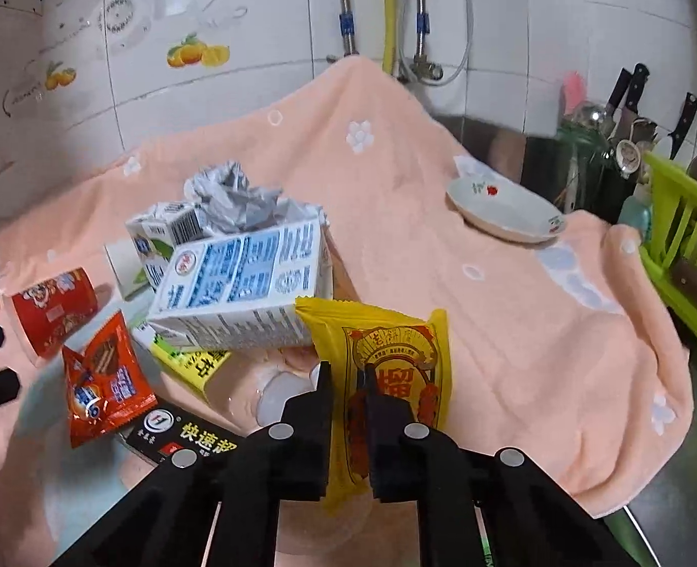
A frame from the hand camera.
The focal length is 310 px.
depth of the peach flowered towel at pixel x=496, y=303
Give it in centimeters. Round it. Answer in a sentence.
The range from the camera to the peach flowered towel at pixel x=496, y=303 is 27 cm.
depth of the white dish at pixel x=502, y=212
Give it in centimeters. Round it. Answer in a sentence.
The range from the camera to the white dish at pixel x=502, y=212 is 42 cm.
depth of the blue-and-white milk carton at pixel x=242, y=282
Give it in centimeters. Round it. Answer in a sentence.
The range from the camera to the blue-and-white milk carton at pixel x=242, y=282 is 16 cm.
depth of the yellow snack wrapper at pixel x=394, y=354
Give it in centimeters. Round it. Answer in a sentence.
The range from the camera to the yellow snack wrapper at pixel x=394, y=354 is 12 cm.
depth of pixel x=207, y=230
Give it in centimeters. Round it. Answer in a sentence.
The range from the camera to pixel x=207, y=230 is 20 cm.
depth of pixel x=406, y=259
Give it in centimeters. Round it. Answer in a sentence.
The range from the camera to pixel x=406, y=259 is 33 cm.
